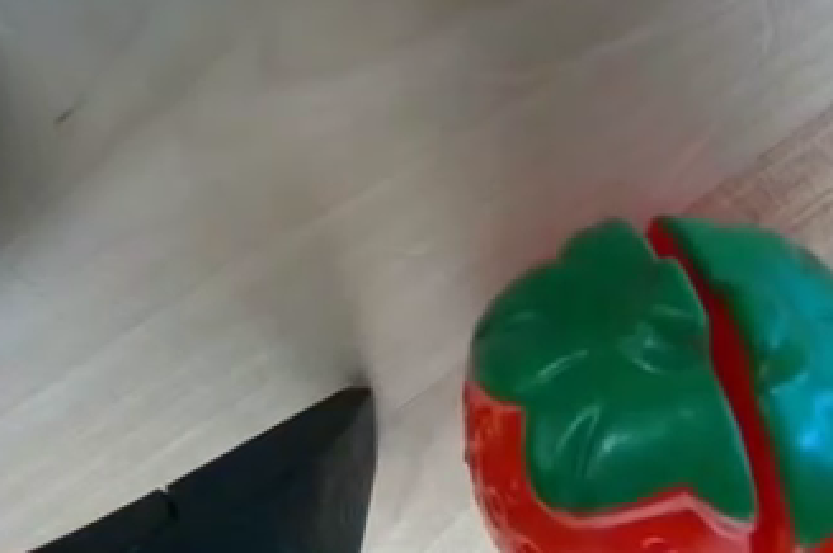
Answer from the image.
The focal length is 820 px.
Question: By how much, and which way, is the red strawberry @ (x=692, y=445) off to the side of the gripper? Tell me briefly.
Answer: It comes to 0.6 cm right.

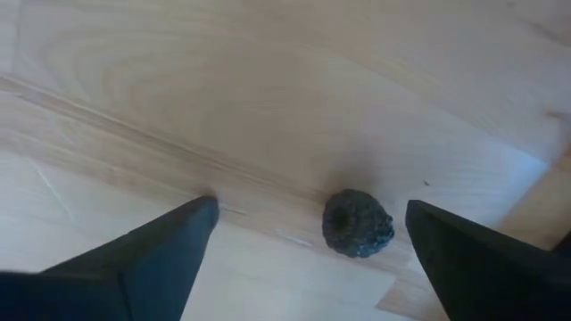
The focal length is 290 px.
Question: By how much, and which way, is the dark berry off to the side of the gripper? Tell me briefly.
Answer: It comes to 1.6 cm right.

